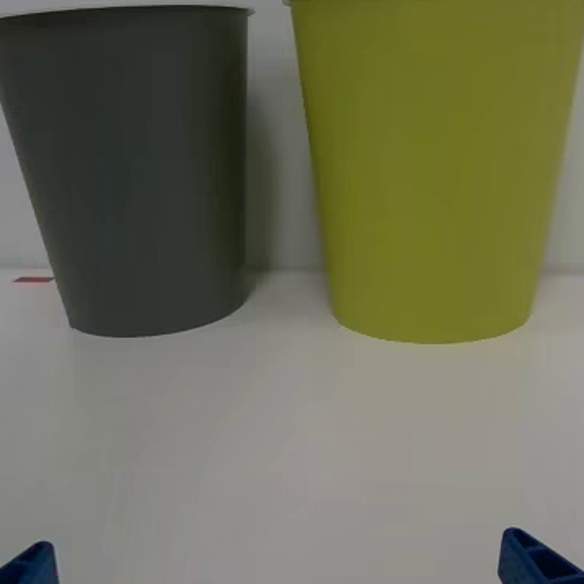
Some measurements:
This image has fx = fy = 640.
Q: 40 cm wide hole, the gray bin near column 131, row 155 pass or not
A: yes
